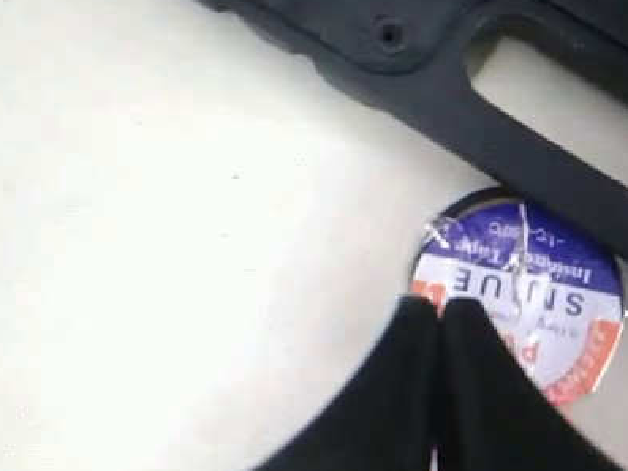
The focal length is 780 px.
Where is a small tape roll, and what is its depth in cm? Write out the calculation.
Pixel: (530, 288)
Endpoints: (438, 218), (613, 353)
Size in pixels = √((613 - 438)² + (353 - 218)²) = 221 px
Actual size ≈ 5.3 cm
Distance from the camera = focal length · actual size / size in pixels = 780 · 5.3 / 221 = 18.7 cm
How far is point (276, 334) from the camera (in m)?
0.192
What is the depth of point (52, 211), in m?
0.190
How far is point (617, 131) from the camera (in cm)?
20.2
